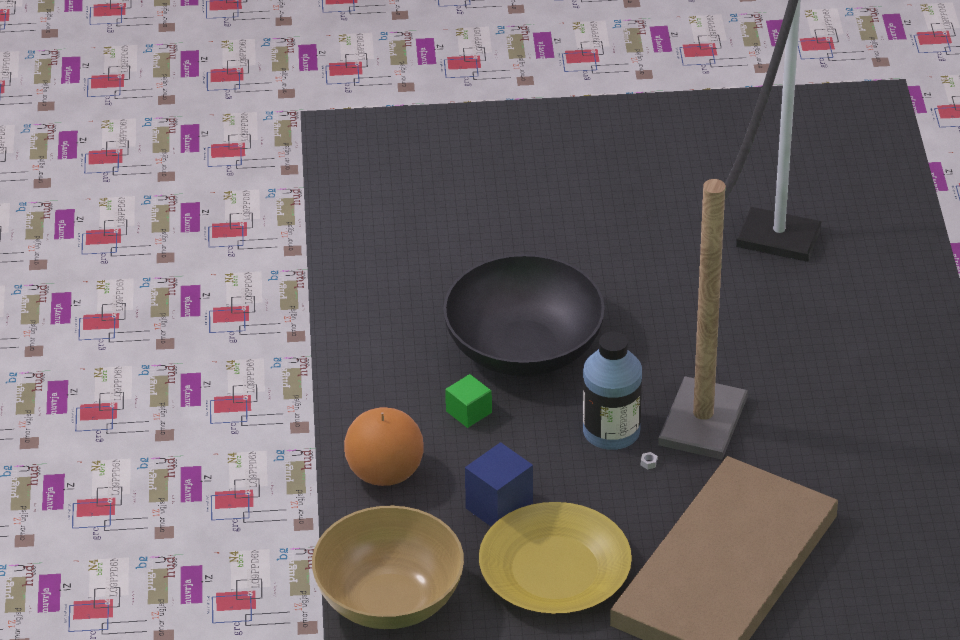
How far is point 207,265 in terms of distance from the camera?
460.1cm

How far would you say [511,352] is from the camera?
3.506 metres

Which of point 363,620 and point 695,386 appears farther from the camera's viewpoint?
point 695,386

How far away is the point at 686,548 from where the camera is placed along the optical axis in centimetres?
325.5

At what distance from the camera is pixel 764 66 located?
4.927m

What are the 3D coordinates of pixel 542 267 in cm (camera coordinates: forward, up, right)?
(355.1, 5.8, 7.0)

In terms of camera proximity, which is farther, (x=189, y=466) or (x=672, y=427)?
(x=189, y=466)

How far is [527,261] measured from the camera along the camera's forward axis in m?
3.550

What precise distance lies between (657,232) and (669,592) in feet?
1.915

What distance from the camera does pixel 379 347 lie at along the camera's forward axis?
138.61 inches

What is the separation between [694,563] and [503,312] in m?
0.446

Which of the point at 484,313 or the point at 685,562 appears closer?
the point at 685,562

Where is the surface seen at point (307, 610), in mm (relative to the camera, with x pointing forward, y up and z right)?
(4103, -373, -222)

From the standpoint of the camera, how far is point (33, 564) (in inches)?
164.12

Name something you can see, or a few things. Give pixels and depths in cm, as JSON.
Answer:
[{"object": "block", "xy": [498, 484], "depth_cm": 327.7}, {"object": "bottle", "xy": [612, 394], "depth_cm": 334.3}]

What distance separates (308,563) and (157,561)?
0.198 metres

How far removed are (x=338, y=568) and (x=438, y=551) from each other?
10.3 centimetres

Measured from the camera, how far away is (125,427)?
4.356 metres
